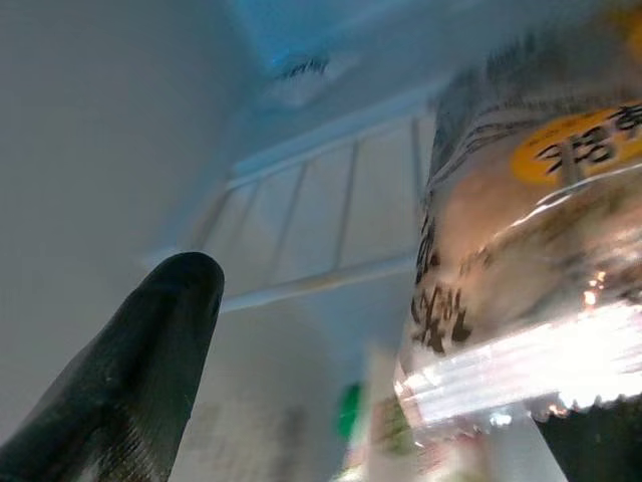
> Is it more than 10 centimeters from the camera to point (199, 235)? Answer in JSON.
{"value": true}
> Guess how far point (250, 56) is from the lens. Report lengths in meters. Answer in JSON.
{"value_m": 0.309}
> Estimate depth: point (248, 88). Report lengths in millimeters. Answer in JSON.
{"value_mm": 295}
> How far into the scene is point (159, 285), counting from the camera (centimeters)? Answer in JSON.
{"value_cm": 7.9}
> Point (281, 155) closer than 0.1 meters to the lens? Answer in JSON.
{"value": false}
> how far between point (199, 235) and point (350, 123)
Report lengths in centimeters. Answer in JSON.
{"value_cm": 9.6}
